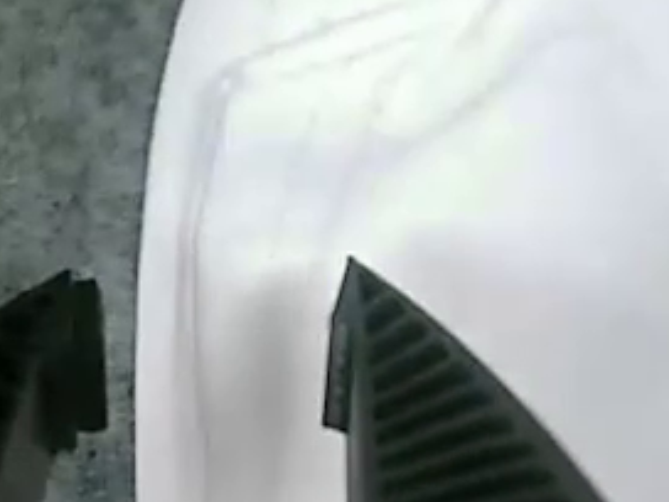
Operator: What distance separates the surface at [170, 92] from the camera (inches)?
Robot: About 5.5 inches
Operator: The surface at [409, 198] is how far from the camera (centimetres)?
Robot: About 14.8 centimetres
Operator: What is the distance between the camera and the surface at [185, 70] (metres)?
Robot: About 0.137 metres
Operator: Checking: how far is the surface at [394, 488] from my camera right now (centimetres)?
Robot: About 10.0 centimetres
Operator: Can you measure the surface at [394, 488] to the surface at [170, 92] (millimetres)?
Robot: About 61 millimetres
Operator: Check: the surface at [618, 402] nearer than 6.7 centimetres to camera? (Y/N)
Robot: N
